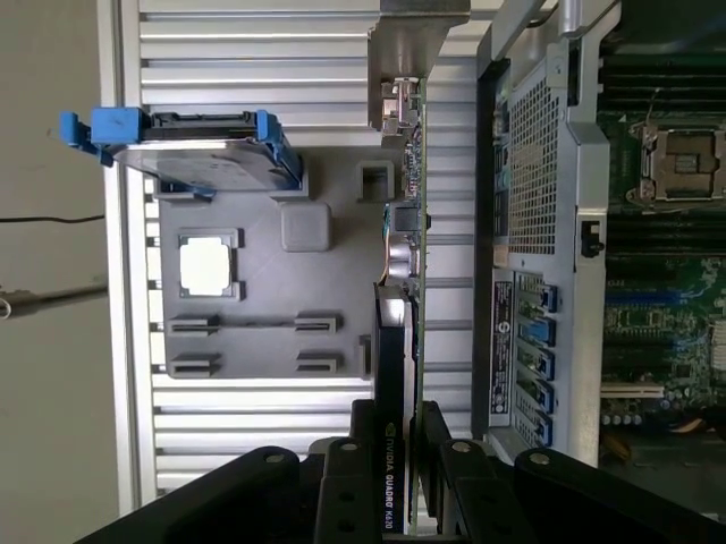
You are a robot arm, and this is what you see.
(1) Point to a blue caddy, then give the depth in cm.
Solution: <193, 153>, 26.4 centimeters
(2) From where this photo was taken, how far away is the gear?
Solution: No gear in this image.
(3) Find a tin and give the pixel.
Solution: Can't see any tin.
(4) What's the range from the camera to the spot at <199, 467>?
Solution: 42.4 centimeters.
(5) Tell me if the gpu at <398, 339> is farther away than the spot at <256, 153>.
Solution: No.
